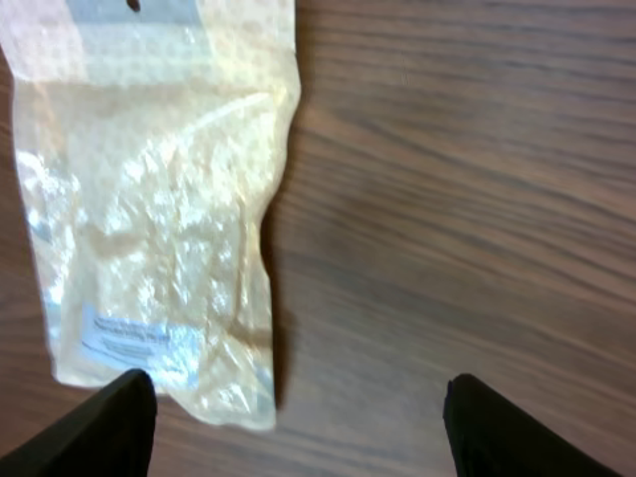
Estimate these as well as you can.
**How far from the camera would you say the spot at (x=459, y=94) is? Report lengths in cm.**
18.5cm.

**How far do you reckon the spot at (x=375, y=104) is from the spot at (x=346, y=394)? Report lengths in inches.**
5.9in.

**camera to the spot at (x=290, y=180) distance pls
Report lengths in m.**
0.212m.

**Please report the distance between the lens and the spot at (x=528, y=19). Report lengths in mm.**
172mm.

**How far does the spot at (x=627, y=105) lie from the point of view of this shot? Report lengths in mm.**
171mm.

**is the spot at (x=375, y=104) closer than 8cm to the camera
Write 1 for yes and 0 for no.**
0

